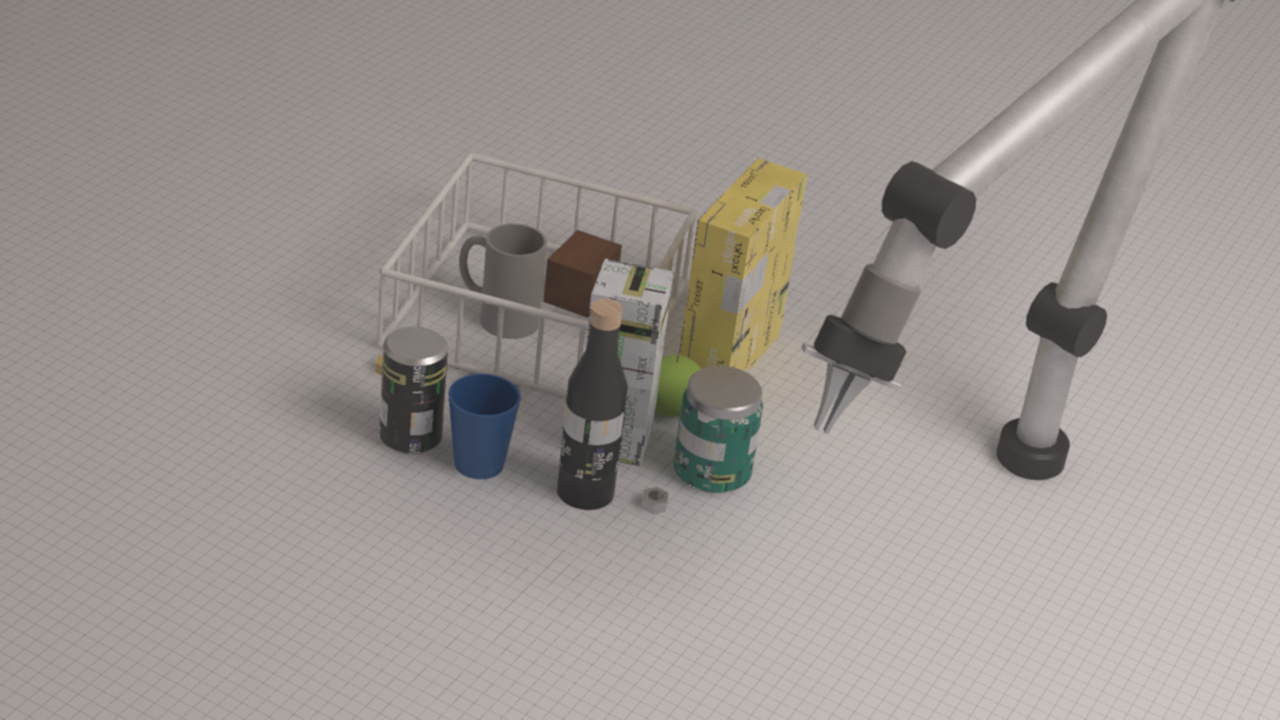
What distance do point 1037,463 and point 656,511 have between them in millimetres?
420

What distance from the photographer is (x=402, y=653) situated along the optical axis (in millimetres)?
2120

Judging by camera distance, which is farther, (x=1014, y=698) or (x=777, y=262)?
(x=777, y=262)

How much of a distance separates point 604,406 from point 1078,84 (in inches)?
21.74

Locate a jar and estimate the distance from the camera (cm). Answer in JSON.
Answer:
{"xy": [718, 429], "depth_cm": 230.7}

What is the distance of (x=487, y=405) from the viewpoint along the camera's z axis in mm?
2353

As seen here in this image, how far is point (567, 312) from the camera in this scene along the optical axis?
2603 millimetres

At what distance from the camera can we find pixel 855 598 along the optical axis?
88.59 inches

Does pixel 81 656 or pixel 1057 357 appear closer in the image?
pixel 81 656

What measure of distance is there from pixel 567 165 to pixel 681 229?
0.338 m

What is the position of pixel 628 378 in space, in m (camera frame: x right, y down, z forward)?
(-0.012, 0.019, 2.323)

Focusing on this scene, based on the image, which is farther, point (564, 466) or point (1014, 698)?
point (564, 466)

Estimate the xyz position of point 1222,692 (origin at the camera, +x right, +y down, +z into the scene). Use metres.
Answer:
(0.562, 0.321, 2.194)

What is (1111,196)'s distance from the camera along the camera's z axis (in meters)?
2.286

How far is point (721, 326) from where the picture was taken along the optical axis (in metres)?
2.444

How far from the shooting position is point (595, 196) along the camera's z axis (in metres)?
2.815

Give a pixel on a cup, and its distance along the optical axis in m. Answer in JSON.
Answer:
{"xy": [482, 423], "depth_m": 2.285}

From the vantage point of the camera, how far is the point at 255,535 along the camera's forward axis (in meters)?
2.233

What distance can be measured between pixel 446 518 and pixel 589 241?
1.534ft
